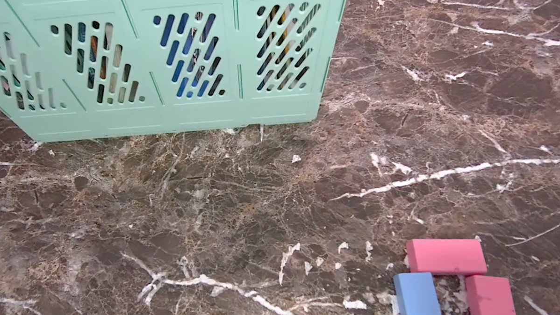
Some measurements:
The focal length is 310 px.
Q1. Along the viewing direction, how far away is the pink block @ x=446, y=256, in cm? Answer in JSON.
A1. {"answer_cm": 28.3}

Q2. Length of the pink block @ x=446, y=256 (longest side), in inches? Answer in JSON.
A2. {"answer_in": 2.6}

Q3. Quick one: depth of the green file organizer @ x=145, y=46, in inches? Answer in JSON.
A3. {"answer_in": 10.3}

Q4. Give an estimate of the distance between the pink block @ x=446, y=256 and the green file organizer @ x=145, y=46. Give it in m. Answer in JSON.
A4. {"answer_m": 0.314}

